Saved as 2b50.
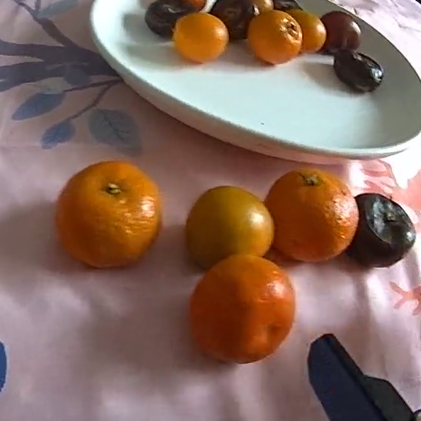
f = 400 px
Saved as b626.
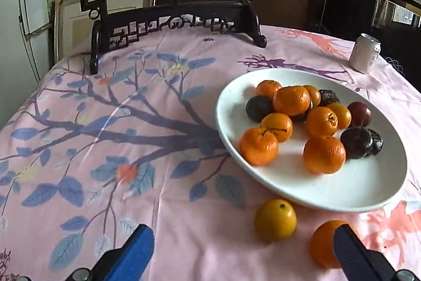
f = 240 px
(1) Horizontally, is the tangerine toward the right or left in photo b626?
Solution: right
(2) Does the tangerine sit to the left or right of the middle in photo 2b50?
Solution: left
